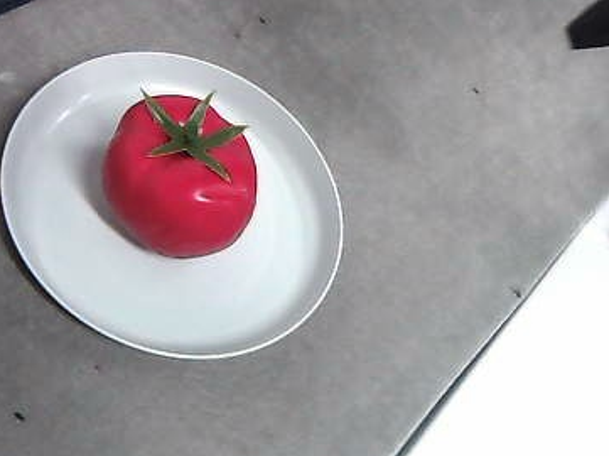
**Question:** Please give distance of the plate at column 226, row 303 from the tomato at column 181, row 176. [millimetres]
**Answer:** Estimated: 80 mm.

**Question:** Could a parallel gripper set to 180 mm close around the tomato? (Y/N)
**Answer:** Y

**Question:** the plate, width
[millimetres]
**Answer:** Best guess: 187 mm.

